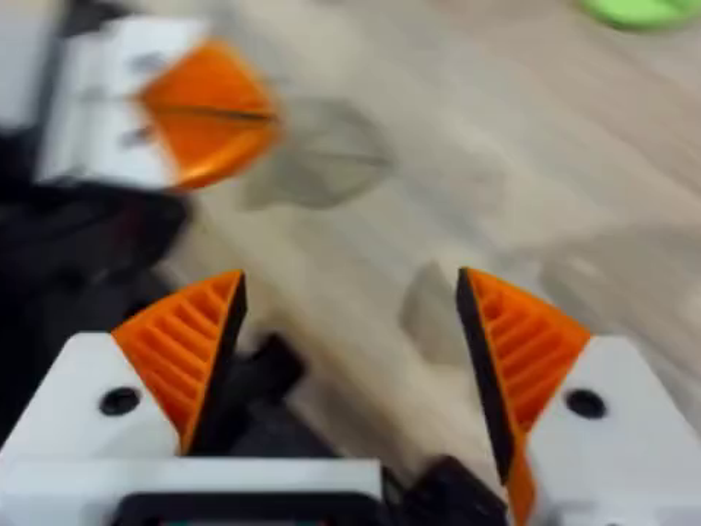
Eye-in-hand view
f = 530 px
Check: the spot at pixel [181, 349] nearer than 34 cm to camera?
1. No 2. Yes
2
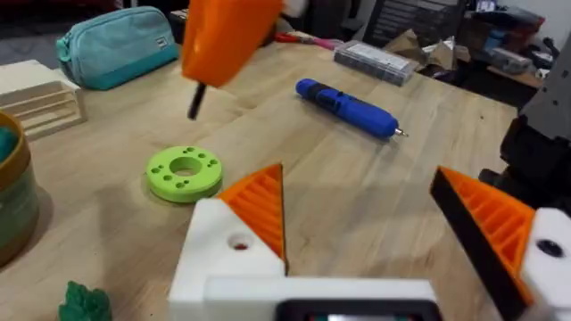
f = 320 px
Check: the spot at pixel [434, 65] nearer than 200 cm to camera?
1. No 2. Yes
2
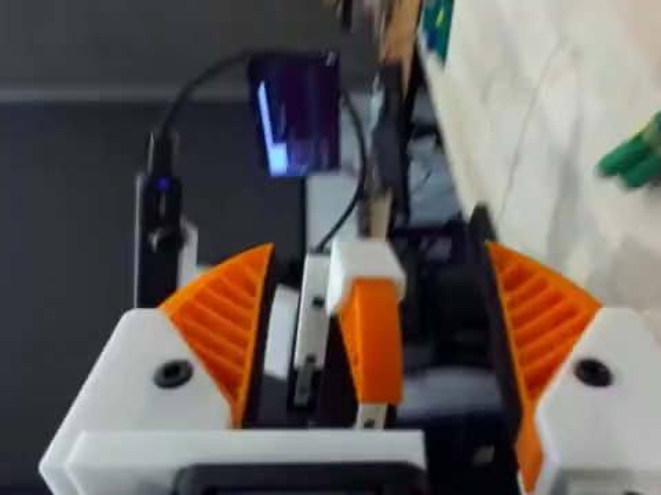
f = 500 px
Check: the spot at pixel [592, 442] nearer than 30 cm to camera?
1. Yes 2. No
1
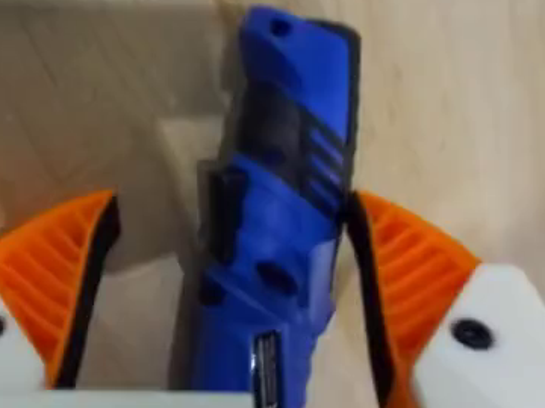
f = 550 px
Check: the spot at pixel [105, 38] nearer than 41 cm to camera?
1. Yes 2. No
1
